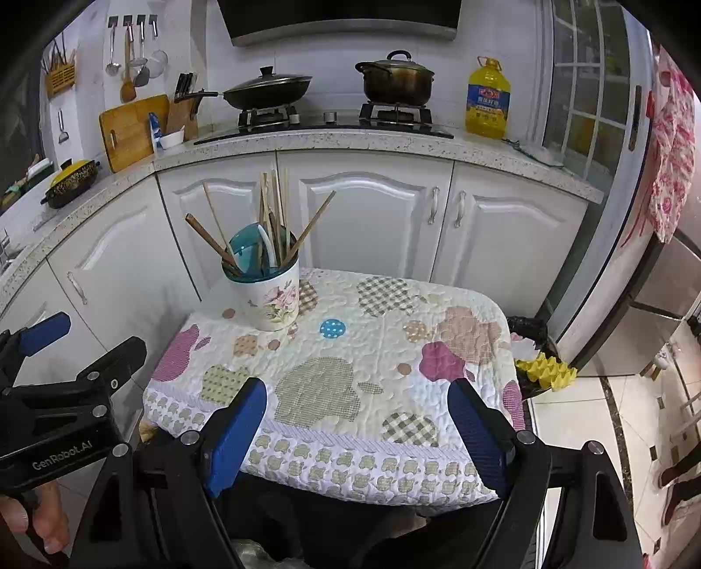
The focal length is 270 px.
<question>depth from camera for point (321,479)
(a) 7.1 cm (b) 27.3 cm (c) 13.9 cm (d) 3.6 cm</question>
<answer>b</answer>
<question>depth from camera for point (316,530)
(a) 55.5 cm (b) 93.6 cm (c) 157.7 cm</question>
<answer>a</answer>
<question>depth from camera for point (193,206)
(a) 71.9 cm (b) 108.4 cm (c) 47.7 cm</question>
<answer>a</answer>
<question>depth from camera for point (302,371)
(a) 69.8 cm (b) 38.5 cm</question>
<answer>b</answer>
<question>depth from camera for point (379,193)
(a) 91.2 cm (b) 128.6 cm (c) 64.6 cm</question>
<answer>c</answer>
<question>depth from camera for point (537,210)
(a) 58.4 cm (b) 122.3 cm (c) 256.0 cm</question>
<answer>a</answer>
